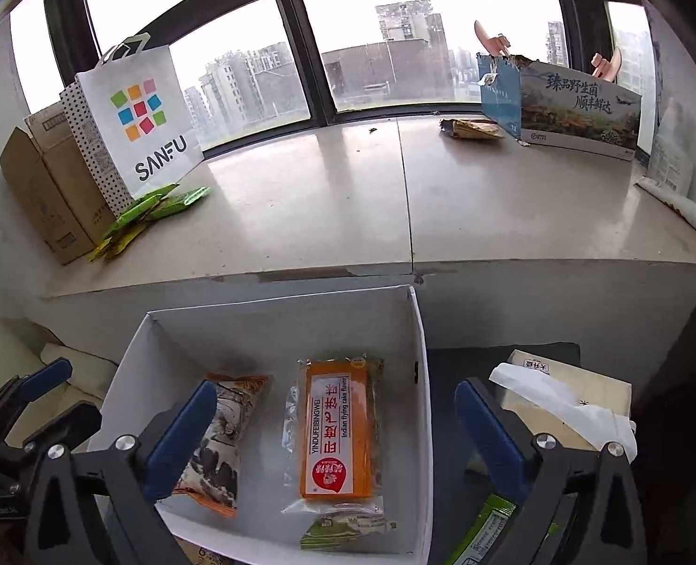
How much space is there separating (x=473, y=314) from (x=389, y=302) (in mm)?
88

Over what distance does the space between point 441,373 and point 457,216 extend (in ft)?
0.53

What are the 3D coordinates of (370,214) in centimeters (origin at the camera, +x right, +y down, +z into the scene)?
(2.3, -7.0, 29.1)

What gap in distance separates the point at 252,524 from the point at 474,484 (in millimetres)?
205

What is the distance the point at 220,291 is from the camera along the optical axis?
27.9 cm

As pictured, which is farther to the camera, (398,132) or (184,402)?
(398,132)

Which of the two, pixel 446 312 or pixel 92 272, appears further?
pixel 92 272

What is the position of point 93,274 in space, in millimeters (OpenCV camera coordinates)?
(-473, -24, 381)

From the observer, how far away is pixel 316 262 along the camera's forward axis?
0.25 metres

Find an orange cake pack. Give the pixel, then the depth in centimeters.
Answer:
[335, 428], 21.0 centimeters

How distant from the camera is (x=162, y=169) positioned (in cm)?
57.2

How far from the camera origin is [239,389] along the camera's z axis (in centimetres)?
27.1

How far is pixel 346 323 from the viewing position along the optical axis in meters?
0.25

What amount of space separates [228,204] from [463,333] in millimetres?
364

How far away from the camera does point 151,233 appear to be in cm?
41.1

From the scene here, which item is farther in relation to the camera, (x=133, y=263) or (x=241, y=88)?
(x=241, y=88)

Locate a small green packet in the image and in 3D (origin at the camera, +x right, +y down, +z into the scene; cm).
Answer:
(348, 529), at (0.3, 18.4, 15.7)

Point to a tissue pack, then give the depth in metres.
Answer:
(567, 396), 0.127 metres

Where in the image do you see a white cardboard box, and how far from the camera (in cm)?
(287, 321), 25.3 cm

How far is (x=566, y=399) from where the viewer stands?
0.12 meters

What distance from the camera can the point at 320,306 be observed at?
0.783ft
